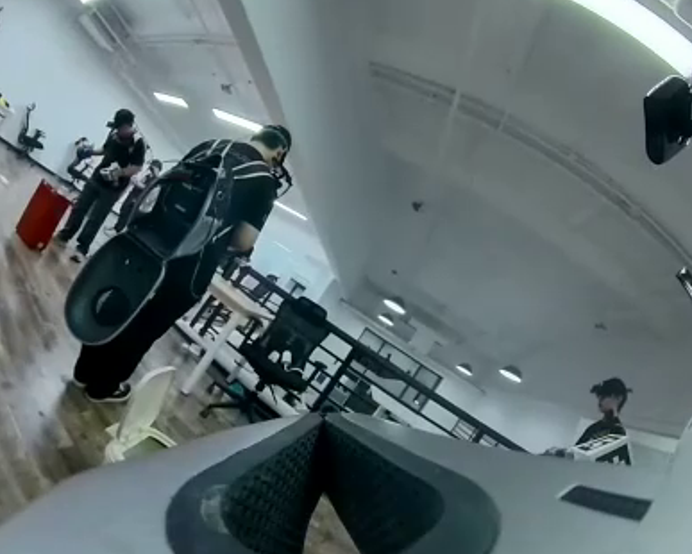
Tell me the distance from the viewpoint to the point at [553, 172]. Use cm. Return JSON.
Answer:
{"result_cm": 237}
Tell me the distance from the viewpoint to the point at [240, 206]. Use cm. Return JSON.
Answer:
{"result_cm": 110}
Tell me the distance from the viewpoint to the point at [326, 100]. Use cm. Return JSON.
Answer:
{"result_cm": 235}
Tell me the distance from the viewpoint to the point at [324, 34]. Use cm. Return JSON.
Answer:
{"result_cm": 177}
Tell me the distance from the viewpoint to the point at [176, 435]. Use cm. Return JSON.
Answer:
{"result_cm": 117}
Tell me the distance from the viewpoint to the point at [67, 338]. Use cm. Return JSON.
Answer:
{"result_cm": 109}
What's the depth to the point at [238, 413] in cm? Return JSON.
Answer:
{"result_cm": 185}
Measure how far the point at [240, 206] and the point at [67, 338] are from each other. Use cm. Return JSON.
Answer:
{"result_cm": 135}
